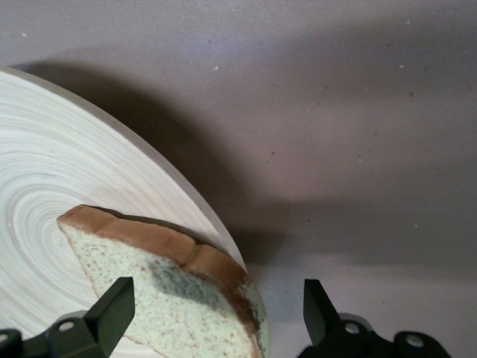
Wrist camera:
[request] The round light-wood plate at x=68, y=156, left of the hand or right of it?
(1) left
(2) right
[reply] 1
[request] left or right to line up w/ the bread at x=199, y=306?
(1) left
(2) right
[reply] 1
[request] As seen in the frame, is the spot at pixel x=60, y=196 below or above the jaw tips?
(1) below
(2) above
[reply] 2
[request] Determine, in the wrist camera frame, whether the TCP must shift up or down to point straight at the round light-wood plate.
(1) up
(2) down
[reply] 1
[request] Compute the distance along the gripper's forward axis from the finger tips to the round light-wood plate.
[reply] 13 millimetres
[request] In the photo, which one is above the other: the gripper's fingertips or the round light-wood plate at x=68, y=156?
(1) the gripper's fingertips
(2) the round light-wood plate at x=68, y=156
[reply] 2
